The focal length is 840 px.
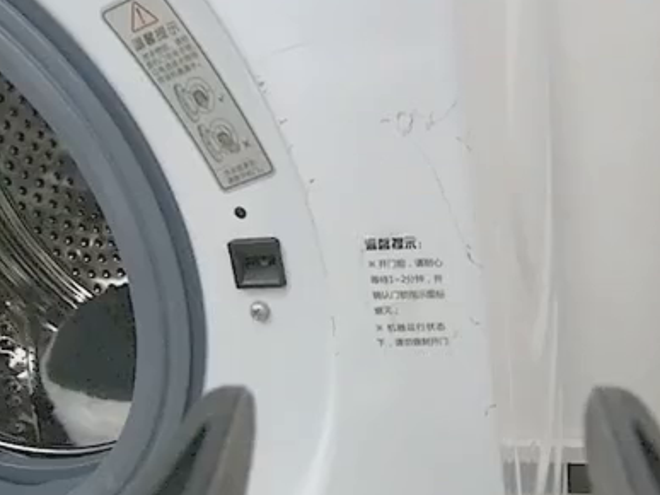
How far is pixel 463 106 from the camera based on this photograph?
30.4 cm

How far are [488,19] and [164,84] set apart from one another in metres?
0.134

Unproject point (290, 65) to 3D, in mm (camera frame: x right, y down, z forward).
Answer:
(-13, -64, 315)

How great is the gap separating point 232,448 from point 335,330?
0.249m

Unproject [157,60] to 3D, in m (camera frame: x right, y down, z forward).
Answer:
(-0.067, -0.073, 0.352)

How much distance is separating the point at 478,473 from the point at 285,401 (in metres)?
0.097

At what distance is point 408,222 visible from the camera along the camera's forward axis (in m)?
0.322

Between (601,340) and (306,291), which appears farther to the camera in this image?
(601,340)

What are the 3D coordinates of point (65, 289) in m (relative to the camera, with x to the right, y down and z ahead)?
(-0.253, 0.042, 0.831)

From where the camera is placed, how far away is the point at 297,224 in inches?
14.00

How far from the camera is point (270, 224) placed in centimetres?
36.1

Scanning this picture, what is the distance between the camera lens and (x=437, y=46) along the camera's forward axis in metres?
0.298

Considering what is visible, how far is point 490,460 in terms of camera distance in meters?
0.346

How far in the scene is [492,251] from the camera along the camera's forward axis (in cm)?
34.0

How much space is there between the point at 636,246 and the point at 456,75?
59.2 centimetres

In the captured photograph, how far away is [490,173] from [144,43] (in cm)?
14.7

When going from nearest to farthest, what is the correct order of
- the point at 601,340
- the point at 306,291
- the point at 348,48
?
the point at 348,48 → the point at 306,291 → the point at 601,340

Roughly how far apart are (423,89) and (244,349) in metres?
0.149

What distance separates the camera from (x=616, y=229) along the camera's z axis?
827mm

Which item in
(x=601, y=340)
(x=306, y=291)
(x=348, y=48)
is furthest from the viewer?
(x=601, y=340)

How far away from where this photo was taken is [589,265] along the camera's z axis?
849mm
